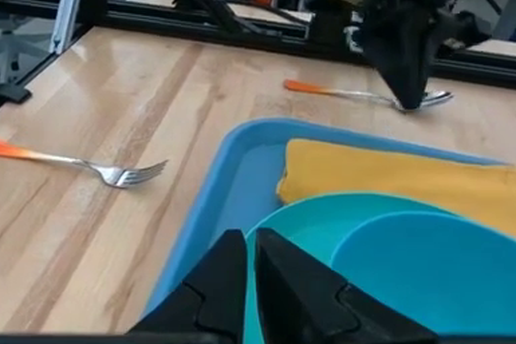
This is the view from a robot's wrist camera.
[request] Should the hand be moved left or right to match up with the napkin at (487, 193)?
[reply] Confirmed: right.
[request] Looking down the gripper's axis, how far ahead of the tips is the tray at (236, 197)?
[reply] 27.4 centimeters more.
[request] How far must the end effector move forward until its tips are level with the napkin at (487, 193)?
[reply] 27.0 centimeters along the approach axis.
